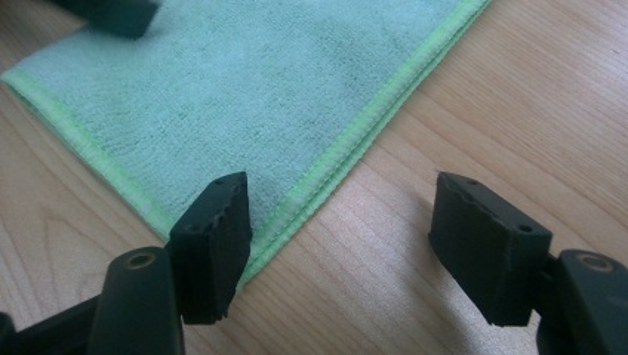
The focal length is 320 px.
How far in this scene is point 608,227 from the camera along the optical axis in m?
0.11

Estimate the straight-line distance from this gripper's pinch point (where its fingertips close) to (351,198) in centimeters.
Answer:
0.5

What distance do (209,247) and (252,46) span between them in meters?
0.09

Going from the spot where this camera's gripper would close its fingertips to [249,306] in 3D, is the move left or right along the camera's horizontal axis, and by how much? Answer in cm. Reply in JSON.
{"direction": "left", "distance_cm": 2.9}

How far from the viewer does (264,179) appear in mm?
99

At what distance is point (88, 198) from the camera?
11.5 centimetres

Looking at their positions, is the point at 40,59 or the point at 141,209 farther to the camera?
the point at 40,59

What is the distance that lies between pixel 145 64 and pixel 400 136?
0.10m

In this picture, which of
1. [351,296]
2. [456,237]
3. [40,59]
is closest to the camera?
[456,237]

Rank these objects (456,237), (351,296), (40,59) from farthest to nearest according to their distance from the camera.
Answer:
(40,59) > (351,296) > (456,237)

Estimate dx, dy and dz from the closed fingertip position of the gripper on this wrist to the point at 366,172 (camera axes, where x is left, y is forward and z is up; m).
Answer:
(-0.010, 0.004, 0.008)

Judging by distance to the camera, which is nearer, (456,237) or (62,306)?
(456,237)

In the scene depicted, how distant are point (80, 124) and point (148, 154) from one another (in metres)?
0.03

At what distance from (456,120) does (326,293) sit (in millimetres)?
81

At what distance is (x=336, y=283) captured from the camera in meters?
0.10

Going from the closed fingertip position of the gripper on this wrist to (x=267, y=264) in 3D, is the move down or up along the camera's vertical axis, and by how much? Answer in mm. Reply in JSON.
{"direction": "down", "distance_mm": 22}

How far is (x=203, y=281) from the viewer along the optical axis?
0.07 m

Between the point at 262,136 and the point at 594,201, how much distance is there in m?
0.12

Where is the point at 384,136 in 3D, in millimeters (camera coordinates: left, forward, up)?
(-27, 121, 15)

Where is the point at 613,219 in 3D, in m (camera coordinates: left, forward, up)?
(-0.101, 0.108, -0.014)

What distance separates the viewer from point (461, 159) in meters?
0.12

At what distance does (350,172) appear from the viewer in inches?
4.39

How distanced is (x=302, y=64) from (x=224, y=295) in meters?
0.09

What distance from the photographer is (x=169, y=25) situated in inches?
5.11

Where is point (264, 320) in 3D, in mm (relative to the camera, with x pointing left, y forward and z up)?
(15, 99, -44)

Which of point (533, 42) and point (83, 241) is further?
point (533, 42)

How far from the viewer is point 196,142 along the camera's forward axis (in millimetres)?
105
